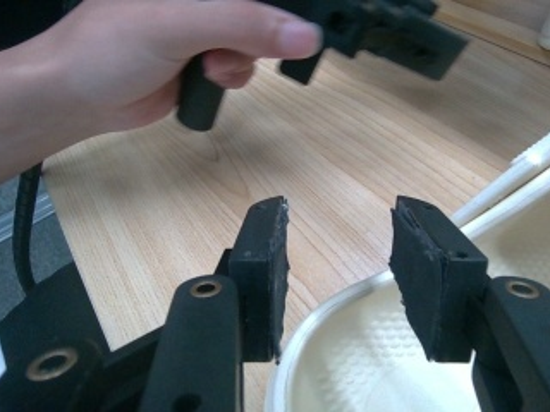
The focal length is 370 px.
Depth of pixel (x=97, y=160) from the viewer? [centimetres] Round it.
Maybe 27 centimetres.
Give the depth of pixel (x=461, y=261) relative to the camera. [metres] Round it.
Maybe 0.07 metres.
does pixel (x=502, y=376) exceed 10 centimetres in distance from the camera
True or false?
False
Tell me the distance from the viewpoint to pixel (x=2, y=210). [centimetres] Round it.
It's roughly 115 centimetres from the lens.
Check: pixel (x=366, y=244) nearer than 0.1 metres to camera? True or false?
False
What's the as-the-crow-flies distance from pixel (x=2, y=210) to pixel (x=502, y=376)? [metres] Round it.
Around 1.36 metres, point to point.
